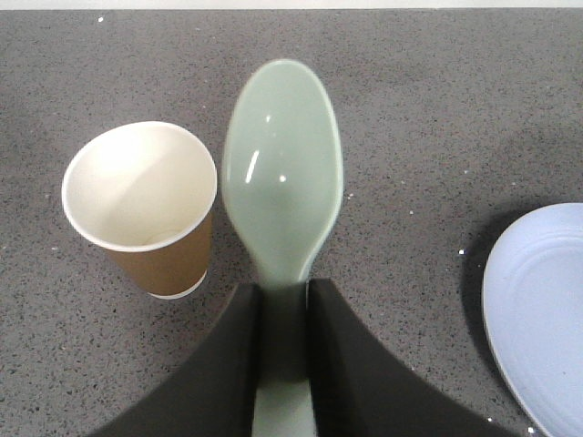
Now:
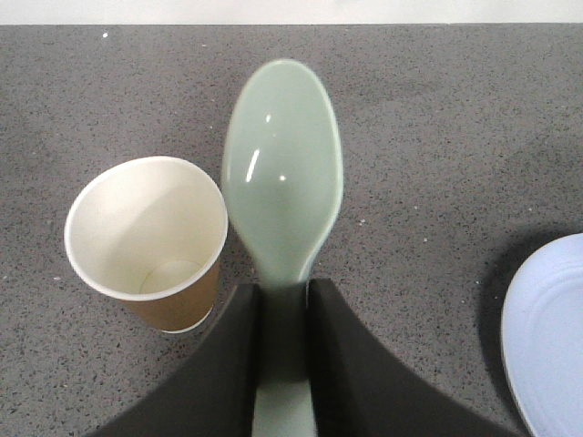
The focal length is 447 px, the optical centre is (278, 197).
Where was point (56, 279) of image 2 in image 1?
[53, 249]
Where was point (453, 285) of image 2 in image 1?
[437, 254]
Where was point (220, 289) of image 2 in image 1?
[213, 258]
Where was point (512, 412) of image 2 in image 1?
[493, 372]
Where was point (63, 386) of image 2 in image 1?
[61, 348]
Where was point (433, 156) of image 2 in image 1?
[420, 133]
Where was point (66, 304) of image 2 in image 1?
[63, 272]
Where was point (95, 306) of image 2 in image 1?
[92, 274]
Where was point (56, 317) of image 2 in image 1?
[54, 284]
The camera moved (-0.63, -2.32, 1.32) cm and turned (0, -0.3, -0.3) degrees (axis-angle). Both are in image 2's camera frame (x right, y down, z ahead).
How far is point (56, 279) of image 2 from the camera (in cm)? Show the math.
Match in image 1: (53, 249)
Lens distortion: small
With the camera's turn undone = (53, 249) rotated by (0, 0.3, 0.3) degrees = (56, 248)
Disparity in y = 248 − 279 = -31 px
Pixels from centre = 248 − 197 = 51 px
Depth = (focal length × move down − pixels from centre × move ahead) / disparity = (447 × (-2.32) − 51 × 1.32) / (-31) = (-1037.04 − 67.32) / (-31) = -1104.36 / (-31) = 35.6 cm
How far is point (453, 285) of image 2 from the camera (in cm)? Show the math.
Match in image 1: (437, 254)
Lens distortion: small
With the camera's turn undone = (437, 254) rotated by (0, 0.3, 0.3) degrees = (439, 255)
Disparity in y = 255 − 285 = -30 px
Pixels from centre = 255 − 197 = 58 px
Depth = (focal length × move down − pixels from centre × move ahead) / disparity = (447 × (-2.32) − 58 × 1.32) / (-30) = (-1037.04 − 76.56) / (-30) = -1113.6 / (-30) = 37.1 cm
